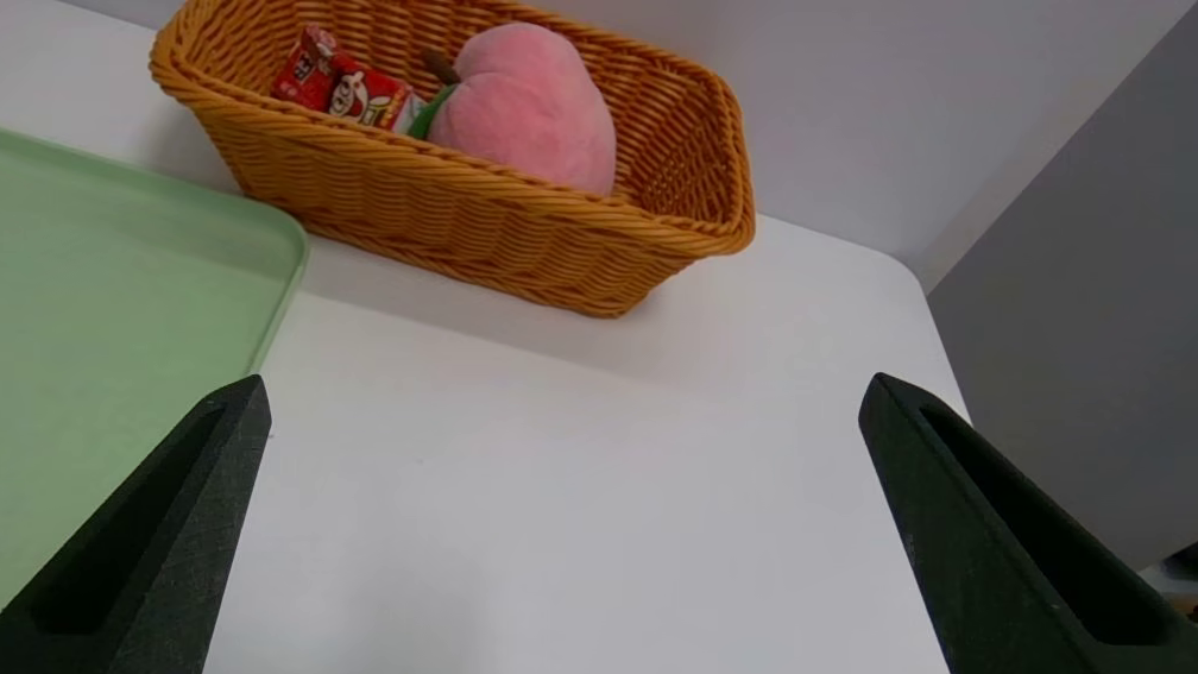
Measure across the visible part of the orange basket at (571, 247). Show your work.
True size: about 28.8 cm
Edge pixels: (156, 41), (754, 221)
Size in the image = sqrt((754 - 156)^2 + (221 - 41)^2) = 625 px
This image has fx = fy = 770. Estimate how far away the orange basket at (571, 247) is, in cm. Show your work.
Depth = focal length * true size / size in the image = 770 * 28.8 / 625 = 35.5 cm
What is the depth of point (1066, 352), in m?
0.64
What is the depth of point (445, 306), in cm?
41.1
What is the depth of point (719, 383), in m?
0.43
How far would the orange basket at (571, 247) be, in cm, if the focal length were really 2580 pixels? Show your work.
Depth = focal length * true size / size in the image = 2580 * 28.8 / 625 = 118.9 cm
